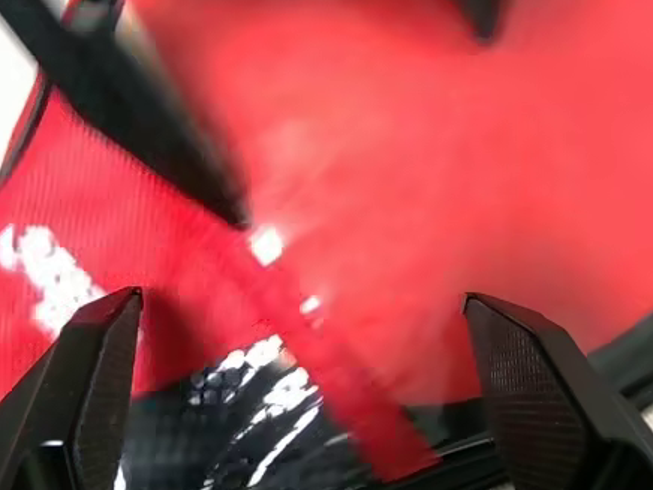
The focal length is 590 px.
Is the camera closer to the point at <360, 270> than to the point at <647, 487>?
Nope.
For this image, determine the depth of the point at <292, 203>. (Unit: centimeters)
It's roughly 17.9 cm from the lens.
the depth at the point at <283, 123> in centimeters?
Its depth is about 18.2 cm.
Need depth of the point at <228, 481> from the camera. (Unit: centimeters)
It's roughly 17.1 cm from the lens.
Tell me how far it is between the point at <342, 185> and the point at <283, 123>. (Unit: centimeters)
About 2.6 cm, straight-line.
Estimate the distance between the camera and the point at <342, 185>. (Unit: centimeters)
18.0 cm from the camera.
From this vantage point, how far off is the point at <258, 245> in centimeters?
17.8 cm from the camera.
